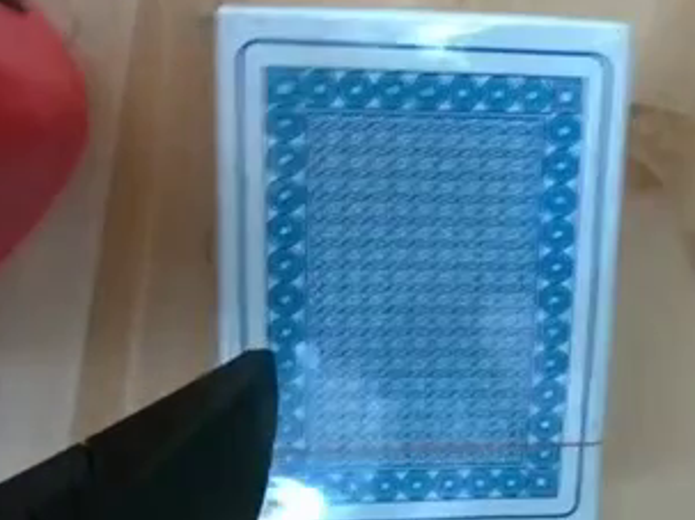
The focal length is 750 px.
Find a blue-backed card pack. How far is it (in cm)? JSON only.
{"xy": [423, 264], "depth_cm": 12.3}
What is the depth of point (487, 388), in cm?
13.0
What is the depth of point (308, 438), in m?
0.13
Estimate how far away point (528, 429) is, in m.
0.13
